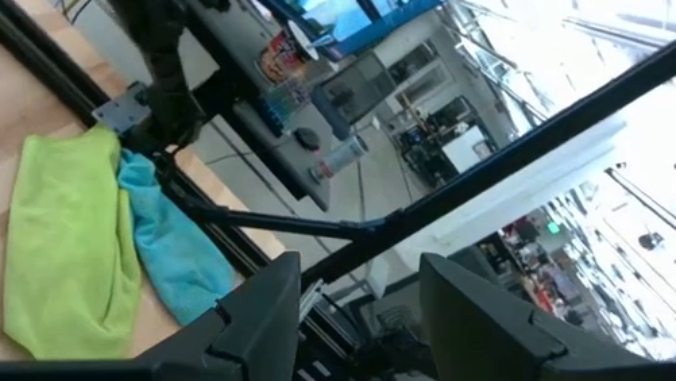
1. Is the camera closer to the spot at (319, 188) than to the spot at (70, 157)? Answer yes or no.
No
2. How far apart, point to point, are the spot at (319, 188) and the spot at (135, 129)? In centimetres, please. Number only.
56.1
3. How far away does the spot at (556, 180) sit from the point where this was shot? In centimetres, please. Number only.
387.6
4. Depth check: which is nearer the camera, the spot at (57, 179) or the spot at (651, 42)?
spot at (57, 179)
5. Tell me how far it is between the spot at (651, 42) and the spot at (556, 180). In centimetres, please. Number only.
127.2
6. Of the two, the spot at (601, 12) and the spot at (135, 129), which one is farther back?
spot at (601, 12)
